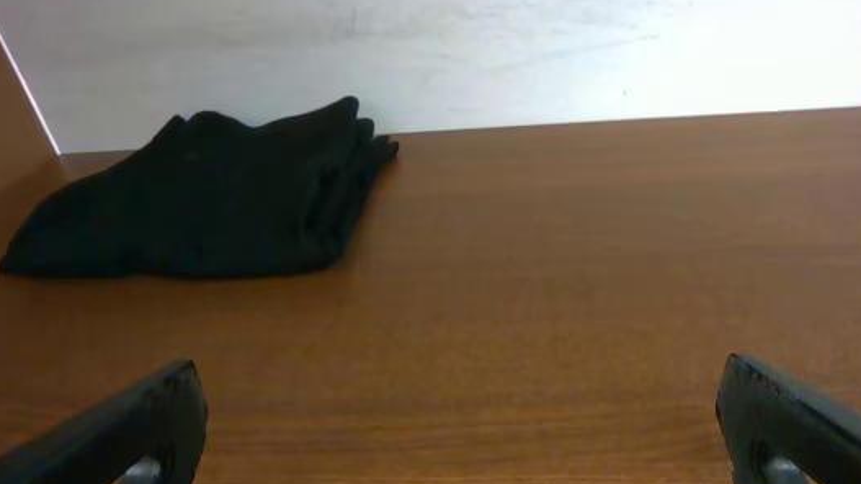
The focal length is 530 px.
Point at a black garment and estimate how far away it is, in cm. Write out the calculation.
Pixel: (232, 201)
Edges: (31, 213), (374, 180)
Size in the image = √((374 − 31)² + (213 − 180)²) = 345 px
True size ≈ 30.5 cm
Distance from the camera = focal length × true size ÷ size in the image = 530 × 30.5 ÷ 345 = 46.9 cm
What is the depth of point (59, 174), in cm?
62.2
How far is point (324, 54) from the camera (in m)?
0.595
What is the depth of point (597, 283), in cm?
37.6
